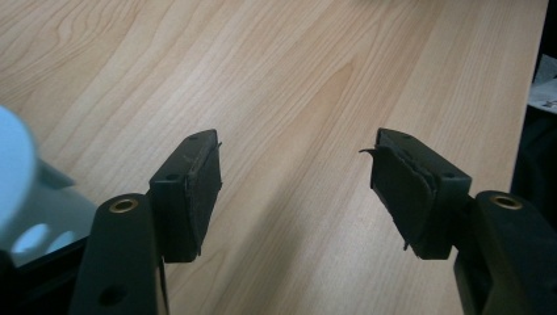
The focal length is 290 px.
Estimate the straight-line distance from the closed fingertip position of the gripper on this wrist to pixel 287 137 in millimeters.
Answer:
55

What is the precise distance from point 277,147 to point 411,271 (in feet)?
0.306

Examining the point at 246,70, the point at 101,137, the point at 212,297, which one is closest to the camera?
the point at 212,297

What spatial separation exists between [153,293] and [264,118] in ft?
0.414

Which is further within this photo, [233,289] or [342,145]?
[342,145]

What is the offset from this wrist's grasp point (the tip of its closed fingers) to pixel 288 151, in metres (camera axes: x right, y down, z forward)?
(0.001, 0.001, 0.051)

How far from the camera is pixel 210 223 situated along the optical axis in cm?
13.7

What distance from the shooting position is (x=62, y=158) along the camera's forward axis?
0.140 m

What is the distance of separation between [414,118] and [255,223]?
121 mm

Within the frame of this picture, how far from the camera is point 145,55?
0.564ft

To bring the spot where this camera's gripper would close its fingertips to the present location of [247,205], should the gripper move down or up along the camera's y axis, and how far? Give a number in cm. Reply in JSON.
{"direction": "down", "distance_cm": 2.9}

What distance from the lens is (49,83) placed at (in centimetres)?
15.6

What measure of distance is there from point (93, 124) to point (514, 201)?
0.177m

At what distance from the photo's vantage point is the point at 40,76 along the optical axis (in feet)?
0.513

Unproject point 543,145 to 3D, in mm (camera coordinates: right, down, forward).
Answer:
(170, -8, 182)

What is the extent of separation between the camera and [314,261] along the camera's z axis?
0.450 feet

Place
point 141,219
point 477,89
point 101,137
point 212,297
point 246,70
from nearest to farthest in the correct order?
point 141,219 → point 212,297 → point 101,137 → point 246,70 → point 477,89

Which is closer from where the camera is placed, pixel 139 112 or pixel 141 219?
pixel 141 219

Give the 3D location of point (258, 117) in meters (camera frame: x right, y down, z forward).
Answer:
(-0.012, -0.023, 0.165)

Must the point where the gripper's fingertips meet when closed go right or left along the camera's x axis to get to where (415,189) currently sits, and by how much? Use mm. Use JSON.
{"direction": "right", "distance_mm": 34}

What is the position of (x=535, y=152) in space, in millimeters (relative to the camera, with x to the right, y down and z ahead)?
(163, -3, 180)

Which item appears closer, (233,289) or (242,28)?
(233,289)

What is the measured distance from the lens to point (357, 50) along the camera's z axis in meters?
0.198

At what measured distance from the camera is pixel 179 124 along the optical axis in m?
0.156

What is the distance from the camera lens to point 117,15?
182 millimetres

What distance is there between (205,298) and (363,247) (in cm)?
7.9

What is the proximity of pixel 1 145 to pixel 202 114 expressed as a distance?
0.106 meters
